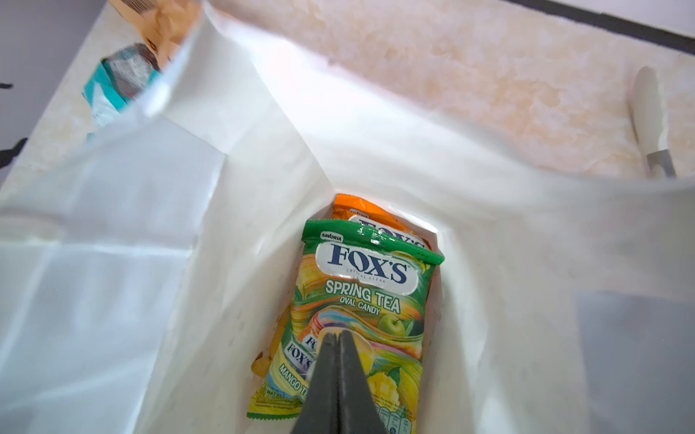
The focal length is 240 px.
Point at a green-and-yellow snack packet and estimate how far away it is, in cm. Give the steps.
Location: (365, 273)
Edge pixels: (289, 317), (422, 339)
Apparent span = √((422 − 289)² + (339 − 317)²) = 135 px
Actual span ≈ 11.6 cm
Depth = focal length × actual span / apparent span = 240 × 11.6 / 135 = 20.6 cm
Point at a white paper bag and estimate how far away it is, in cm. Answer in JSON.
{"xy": [150, 243], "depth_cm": 7.8}
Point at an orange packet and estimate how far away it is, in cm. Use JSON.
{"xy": [353, 208], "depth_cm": 26.2}
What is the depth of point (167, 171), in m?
0.07
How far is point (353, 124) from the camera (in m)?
0.09
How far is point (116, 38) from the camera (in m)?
0.39
